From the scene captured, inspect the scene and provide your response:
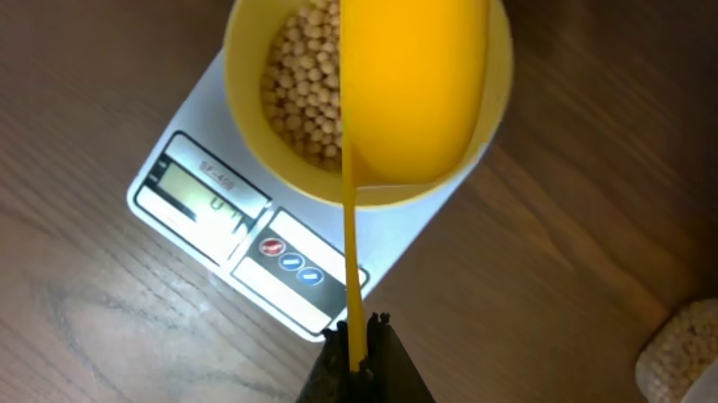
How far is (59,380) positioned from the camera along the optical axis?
28.1cm

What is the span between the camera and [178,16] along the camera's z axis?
0.825 feet

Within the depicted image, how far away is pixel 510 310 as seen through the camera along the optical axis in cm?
27.9

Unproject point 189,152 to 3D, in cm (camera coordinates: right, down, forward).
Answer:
(-9.7, -2.8, 24.1)

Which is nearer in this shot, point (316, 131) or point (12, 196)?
point (316, 131)

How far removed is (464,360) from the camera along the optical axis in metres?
0.28

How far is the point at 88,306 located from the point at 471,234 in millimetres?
255

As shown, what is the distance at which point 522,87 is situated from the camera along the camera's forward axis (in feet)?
0.85

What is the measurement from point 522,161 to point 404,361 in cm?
21.9

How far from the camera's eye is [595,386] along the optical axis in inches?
11.29

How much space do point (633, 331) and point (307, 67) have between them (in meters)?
0.27

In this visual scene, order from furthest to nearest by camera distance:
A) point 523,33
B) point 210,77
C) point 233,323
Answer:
1. point 233,323
2. point 523,33
3. point 210,77

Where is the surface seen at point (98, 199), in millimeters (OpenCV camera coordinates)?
(-166, -1, 265)

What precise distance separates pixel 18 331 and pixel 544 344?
35.2 cm

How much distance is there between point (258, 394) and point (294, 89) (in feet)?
0.67

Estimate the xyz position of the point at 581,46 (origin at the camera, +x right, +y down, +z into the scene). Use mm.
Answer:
(133, -93, 257)

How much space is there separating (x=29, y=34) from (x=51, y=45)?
0.047ft

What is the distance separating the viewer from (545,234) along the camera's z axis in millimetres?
272

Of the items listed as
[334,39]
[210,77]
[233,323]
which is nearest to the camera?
[334,39]

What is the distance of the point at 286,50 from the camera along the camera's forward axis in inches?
8.03

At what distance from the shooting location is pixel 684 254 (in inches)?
10.84

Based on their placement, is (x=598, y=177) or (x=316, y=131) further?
(x=598, y=177)

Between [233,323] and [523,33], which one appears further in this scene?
[233,323]
